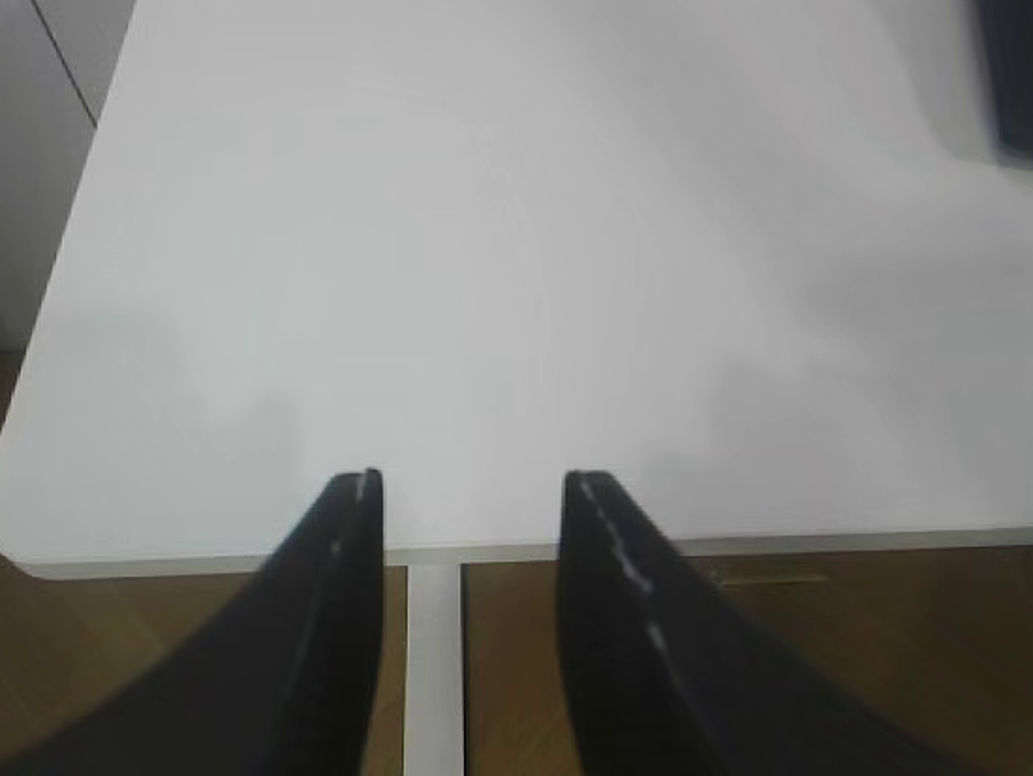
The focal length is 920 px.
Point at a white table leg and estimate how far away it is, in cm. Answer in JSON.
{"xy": [432, 664], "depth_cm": 106.7}
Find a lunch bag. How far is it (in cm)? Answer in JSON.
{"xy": [1018, 4], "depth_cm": 47.3}
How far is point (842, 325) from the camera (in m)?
0.382
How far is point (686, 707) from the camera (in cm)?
6.9
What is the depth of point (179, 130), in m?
0.476
